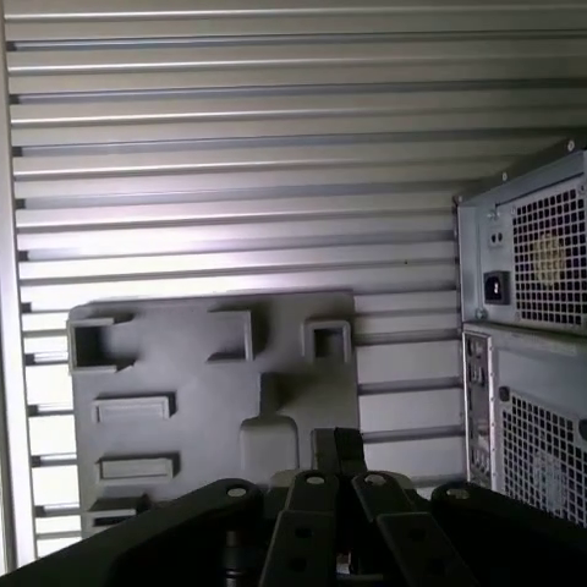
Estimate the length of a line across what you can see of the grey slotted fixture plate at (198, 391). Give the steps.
Real size ~ 21.4 cm
Edges: (76, 419), (357, 406)
Size in the image = sqrt((357 - 76)**2 + (419 - 406)**2) = 281 px
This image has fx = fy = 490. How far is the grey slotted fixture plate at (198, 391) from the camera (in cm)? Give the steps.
Depth = focal length * real size / size in the image = 490 * 21.4 / 281 = 37.3 cm
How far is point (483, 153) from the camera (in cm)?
38.2
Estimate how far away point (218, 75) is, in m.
0.370
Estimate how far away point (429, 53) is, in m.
0.377
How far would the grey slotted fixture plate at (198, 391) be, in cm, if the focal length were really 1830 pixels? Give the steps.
Depth = focal length * real size / size in the image = 1830 * 21.4 / 281 = 139.4 cm
